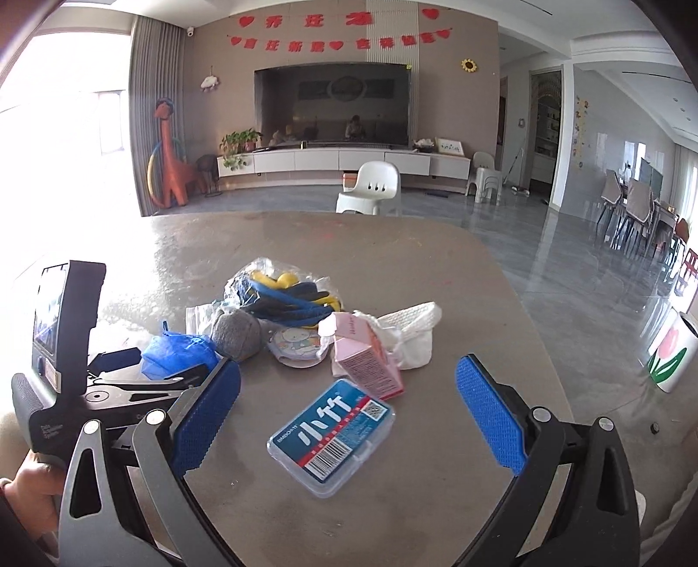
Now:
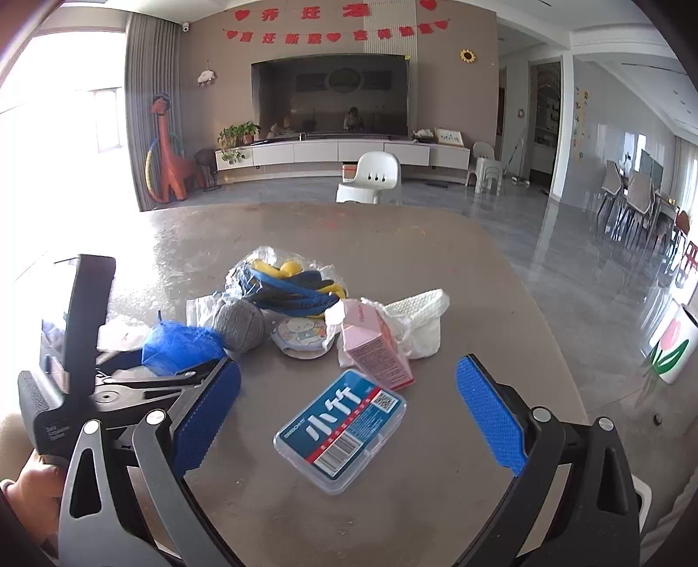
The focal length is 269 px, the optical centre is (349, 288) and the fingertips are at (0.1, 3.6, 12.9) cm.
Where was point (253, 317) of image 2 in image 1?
[251, 327]
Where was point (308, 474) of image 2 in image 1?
[299, 477]
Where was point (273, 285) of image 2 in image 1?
[270, 296]
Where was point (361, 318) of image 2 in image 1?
[352, 330]
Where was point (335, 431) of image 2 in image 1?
[326, 437]
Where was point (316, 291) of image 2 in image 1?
[312, 302]
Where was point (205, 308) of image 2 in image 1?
[204, 316]
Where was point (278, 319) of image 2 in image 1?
[274, 328]
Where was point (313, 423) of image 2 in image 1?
[304, 429]
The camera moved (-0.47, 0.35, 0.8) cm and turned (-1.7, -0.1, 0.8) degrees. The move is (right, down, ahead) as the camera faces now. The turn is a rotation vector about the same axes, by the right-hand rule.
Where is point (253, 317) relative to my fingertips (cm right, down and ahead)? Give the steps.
Same point in image 1: (251, 327)
Lens distortion: small
With the camera's turn undone = (251, 327) rotated by (1.7, 0.1, -0.8) degrees = (252, 320)
Parallax in y = 320 - 317 = 3 px, too small to triangulate
Depth ~ 21.8 cm
Right of the camera ~ -8.2 cm
Down from the camera ~ 2.5 cm
Offset = (right, down, depth) - fingertips = (-8.2, 2.5, 21.8) - (0.1, 3.6, 12.9) = (-8.3, -1.1, 8.9) cm
If I closed now, would that point be between the fingertips? no
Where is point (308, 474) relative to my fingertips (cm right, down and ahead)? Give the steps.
Same point in image 1: (299, 477)
Lens distortion: too large to triangulate
Depth ~ 12.5 cm
Right of the camera ~ -2.3 cm
Down from the camera ~ 10.7 cm
Offset = (right, down, depth) - fingertips = (-2.3, 10.7, 12.5) - (0.1, 3.6, 12.9) = (-2.4, 7.1, -0.4) cm
If I closed now, would that point be between the fingertips? no
